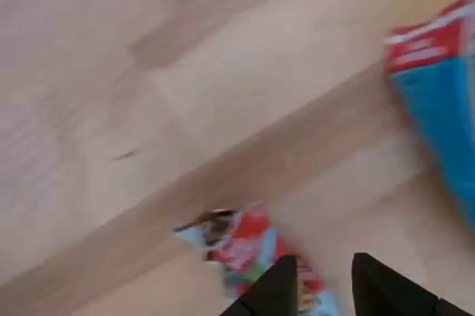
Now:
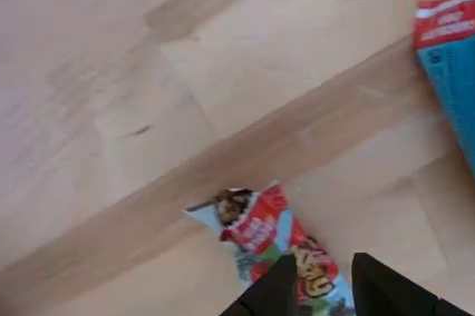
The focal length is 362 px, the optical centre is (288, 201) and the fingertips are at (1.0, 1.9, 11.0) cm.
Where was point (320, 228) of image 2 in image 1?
[303, 246]
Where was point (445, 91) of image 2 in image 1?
[419, 112]
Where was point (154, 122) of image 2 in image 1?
[140, 146]
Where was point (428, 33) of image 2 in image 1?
[402, 58]
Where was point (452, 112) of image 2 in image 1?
[427, 132]
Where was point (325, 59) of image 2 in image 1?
[302, 84]
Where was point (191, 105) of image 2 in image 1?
[176, 129]
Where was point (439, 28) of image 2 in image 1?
[413, 53]
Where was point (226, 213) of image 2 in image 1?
[211, 233]
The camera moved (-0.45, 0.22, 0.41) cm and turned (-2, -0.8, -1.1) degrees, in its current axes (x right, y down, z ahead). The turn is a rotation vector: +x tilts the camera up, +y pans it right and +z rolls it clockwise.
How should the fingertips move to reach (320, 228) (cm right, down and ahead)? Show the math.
Match in image 1: (303, 246)
Lens distortion: small
Corrected for the turn = (303, 246) rotated by (2, 0.8, 1.1) degrees = (307, 234)
Disparity in x = 307 − 320 = -13 px
Pixels from centre = 307 − 288 = 19 px
Depth = (focal length × move right − pixels from centre × move ahead) ÷ disparity = (362 × (-0.45) − 19 × 0.41) ÷ (-13) = (-162.9 − 7.79) ÷ (-13) = -170.69 ÷ (-13) = 13.1 cm
Right of the camera = (x − centre x) × depth ÷ focal length = (320 − 288) × 13.1 ÷ 362 = 1.2 cm
Down from the camera = (y − centre y) × depth ÷ focal length = (228 − 201) × 13.1 ÷ 362 = 1.0 cm
From the fingertips = (right, down, depth) − fingertips = (1.2, 1.0, 13.1) − (1.0, 1.9, 11.0) = (0.2, -0.9, 2.1) cm
Would the fingertips close on that exact spot? no
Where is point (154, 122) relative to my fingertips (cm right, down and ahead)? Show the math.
Match in image 1: (140, 146)
Lens distortion: small
Corrected for the turn = (140, 146) rotated by (2, 0.8, 1.1) degrees = (146, 131)
Disparity in y = 131 − 122 = 9 px, too small to triangulate
Depth ≈ 12.5 cm
Right of the camera = (x − centre x) × depth ÷ focal length = (154 − 288) × 12.5 ÷ 362 = -4.6 cm
Down from the camera = (y − centre y) × depth ÷ focal length = (122 − 201) × 12.5 ÷ 362 = -2.7 cm
From the fingertips = (right, down, depth) − fingertips = (-4.6, -2.7, 12.5) − (1.0, 1.9, 11.0) = (-5.6, -4.6, 1.5) cm
Would the fingertips close on that exact spot? no
